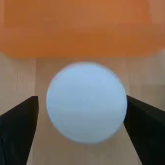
What move in the plane perpendicular to the gripper's axis makes the tool tip face the orange bin at <57, 22> head-on? Reply in plain English.

The planar move that aligns the end effector with the orange bin at <57, 22> is 2.2 cm to the left and 5.0 cm up.

what's the forward distance to the orange bin at <57, 22> from the fingertips along the gripper's pointing direction
Reply in plain English.

Looking down the gripper's axis, the fingertips are behind the orange bin at <57, 22> by 8.6 cm.

